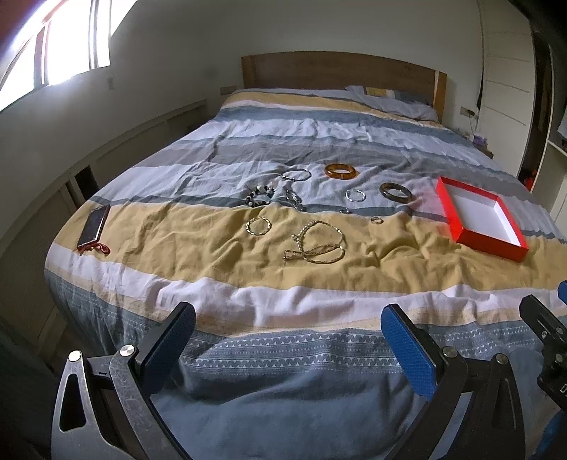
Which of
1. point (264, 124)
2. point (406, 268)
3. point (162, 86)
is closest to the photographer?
point (406, 268)

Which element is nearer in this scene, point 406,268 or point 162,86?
point 406,268

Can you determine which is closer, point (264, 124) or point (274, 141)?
point (274, 141)

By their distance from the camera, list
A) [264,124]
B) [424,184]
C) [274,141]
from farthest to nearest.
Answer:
[264,124] → [274,141] → [424,184]

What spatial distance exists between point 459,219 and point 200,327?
0.440 meters

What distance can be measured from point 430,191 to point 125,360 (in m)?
0.578

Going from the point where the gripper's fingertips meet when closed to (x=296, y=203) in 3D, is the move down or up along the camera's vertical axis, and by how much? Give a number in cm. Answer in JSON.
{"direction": "up", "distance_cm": 10.5}

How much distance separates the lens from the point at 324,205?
0.398m

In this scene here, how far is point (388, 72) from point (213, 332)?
2.115 m

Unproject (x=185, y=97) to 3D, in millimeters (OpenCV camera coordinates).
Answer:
(-907, -1276, 1472)

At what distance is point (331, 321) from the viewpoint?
228mm

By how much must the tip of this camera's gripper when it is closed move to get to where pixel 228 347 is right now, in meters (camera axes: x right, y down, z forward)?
(-0.064, 0.081, 0.080)

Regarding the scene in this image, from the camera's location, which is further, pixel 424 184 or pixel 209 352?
pixel 424 184

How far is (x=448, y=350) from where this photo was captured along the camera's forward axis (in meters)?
0.061

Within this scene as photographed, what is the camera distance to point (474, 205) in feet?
1.296

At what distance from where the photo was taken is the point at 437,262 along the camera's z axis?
26.6cm

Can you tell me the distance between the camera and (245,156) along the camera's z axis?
58.2 centimetres

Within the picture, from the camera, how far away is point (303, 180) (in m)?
0.472

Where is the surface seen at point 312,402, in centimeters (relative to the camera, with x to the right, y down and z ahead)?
(2.3, 15.0, 16.2)

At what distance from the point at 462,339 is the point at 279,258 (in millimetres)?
273

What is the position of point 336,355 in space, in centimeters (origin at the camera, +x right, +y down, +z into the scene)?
(4.6, 10.9, 18.3)

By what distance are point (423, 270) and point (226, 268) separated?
27.6 centimetres

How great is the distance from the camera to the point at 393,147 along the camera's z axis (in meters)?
0.672

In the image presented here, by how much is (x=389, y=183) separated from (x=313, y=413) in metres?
0.455

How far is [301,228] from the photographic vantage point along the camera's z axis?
33.9 centimetres

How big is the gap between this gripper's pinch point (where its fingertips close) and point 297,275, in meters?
0.145

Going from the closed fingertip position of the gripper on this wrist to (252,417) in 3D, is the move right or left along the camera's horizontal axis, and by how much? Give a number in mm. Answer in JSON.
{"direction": "left", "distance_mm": 34}
